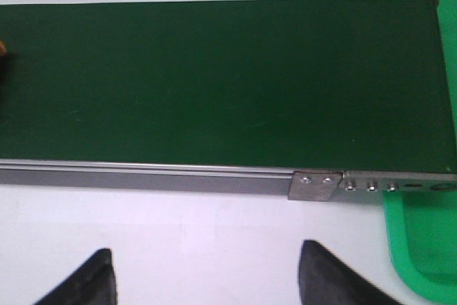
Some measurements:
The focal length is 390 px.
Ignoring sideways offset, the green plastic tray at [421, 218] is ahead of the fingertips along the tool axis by 19.2 cm.
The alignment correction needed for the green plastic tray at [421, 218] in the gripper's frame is 17.6 cm to the right and 8.2 cm down.
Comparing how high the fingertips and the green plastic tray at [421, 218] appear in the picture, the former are lower.
